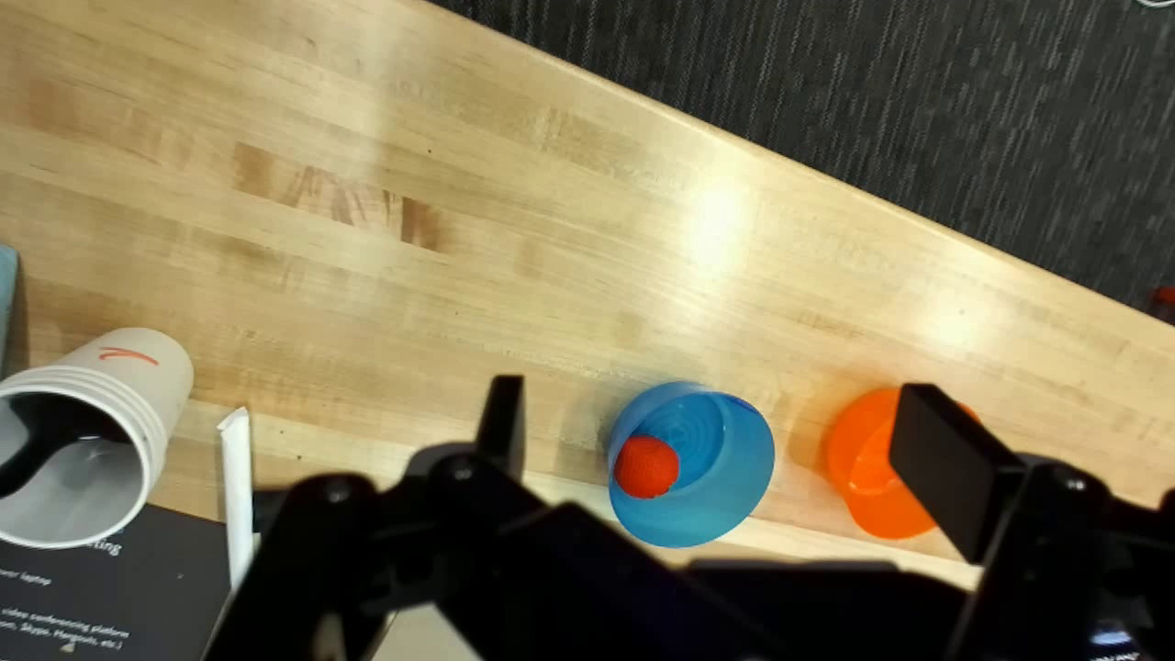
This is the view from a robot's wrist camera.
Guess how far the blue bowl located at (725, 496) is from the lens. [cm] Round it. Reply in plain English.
The estimated depth of the blue bowl located at (725, 496) from the camera is 49 cm.
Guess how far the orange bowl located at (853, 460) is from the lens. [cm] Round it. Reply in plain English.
The estimated depth of the orange bowl located at (853, 460) from the camera is 50 cm.
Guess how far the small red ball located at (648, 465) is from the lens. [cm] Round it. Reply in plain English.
The estimated depth of the small red ball located at (648, 465) from the camera is 45 cm.
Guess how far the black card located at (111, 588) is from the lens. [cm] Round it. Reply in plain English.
The estimated depth of the black card located at (111, 588) from the camera is 42 cm.
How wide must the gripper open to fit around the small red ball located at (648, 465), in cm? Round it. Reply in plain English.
Side to side, the width of the small red ball located at (648, 465) is about 4 cm.
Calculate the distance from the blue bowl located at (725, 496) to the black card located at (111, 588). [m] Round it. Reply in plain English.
The straight-line distance between the blue bowl located at (725, 496) and the black card located at (111, 588) is 0.40 m.
